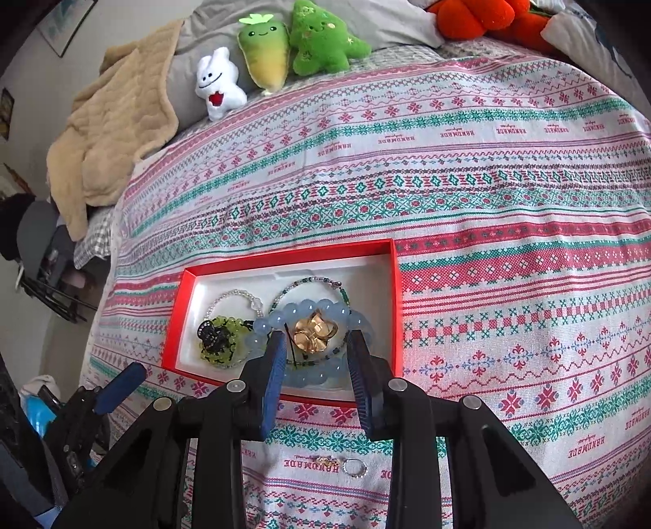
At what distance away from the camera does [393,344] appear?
0.380 ft

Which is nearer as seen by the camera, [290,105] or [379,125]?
[379,125]

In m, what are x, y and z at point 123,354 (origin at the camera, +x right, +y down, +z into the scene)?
(-0.272, 0.111, 0.257)

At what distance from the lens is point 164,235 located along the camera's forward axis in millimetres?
322

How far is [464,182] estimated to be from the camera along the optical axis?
0.641 ft

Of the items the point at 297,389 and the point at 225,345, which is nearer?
the point at 297,389

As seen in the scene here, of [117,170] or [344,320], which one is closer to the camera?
[344,320]

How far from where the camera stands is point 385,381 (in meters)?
0.078

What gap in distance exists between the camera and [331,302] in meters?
0.156

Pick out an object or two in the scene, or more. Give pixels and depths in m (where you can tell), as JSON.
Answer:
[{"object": "gold earring", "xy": [315, 332], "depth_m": 0.149}, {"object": "silver ring", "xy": [354, 467]}, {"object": "green bead bracelet", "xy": [228, 326]}, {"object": "blue bead bracelet", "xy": [322, 307]}, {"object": "red box", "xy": [397, 285]}, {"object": "beige blanket", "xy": [110, 134]}]

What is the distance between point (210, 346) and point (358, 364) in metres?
0.127

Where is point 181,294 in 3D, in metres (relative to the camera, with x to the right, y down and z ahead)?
(-0.122, 0.017, 0.199)

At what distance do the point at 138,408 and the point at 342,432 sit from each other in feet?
0.842

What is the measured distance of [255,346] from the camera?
0.161 metres

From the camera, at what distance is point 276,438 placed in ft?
0.521

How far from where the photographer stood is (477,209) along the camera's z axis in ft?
0.573

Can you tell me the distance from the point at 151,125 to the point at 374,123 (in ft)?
2.352

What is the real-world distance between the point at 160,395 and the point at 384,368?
252mm
